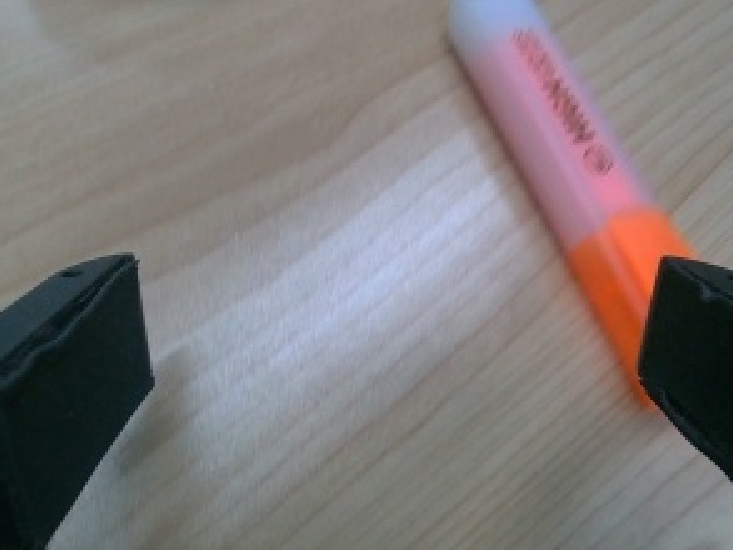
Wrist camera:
### Is point [654, 221] set back farther from the camera than point [58, 458]? Yes or no?
Yes

### How far is point [654, 221] located from point [228, 26]?
12.2 cm

### Depth reading at point [126, 466]?
9.9 cm

